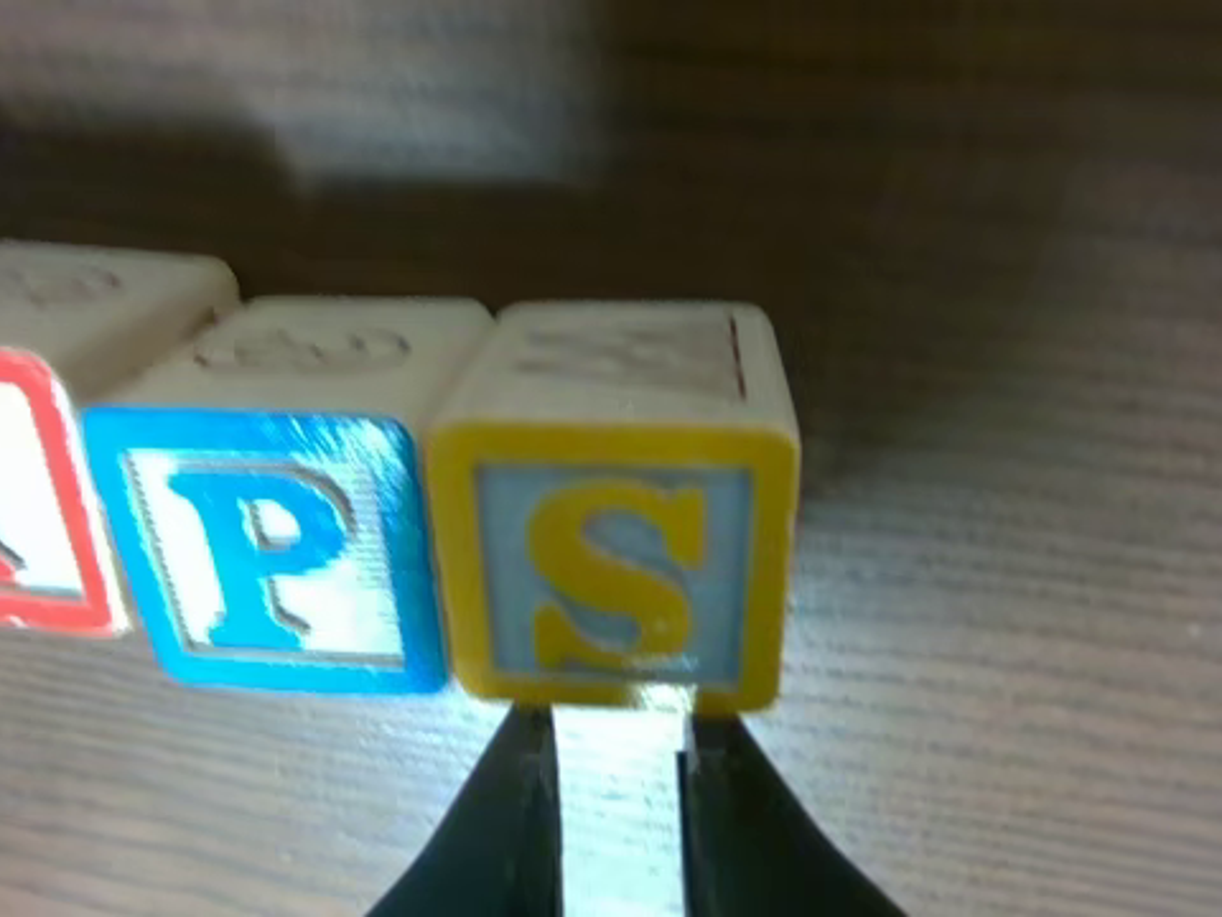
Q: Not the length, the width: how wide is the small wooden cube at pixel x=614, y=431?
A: I'd put it at 0.028 m.
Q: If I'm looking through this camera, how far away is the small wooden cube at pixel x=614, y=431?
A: The small wooden cube at pixel x=614, y=431 sits about 0.062 m away.
